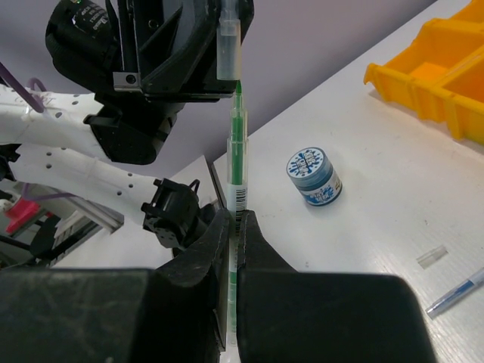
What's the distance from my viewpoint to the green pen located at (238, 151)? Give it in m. About 0.133 m
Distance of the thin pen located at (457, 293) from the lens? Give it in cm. About 29.9 cm
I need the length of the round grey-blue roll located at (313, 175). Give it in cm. About 9.3 cm
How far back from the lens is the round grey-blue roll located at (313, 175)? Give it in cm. About 42.4 cm
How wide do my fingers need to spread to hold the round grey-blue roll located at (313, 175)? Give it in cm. About 6.2 cm
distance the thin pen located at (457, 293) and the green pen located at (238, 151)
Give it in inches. About 11.9 in
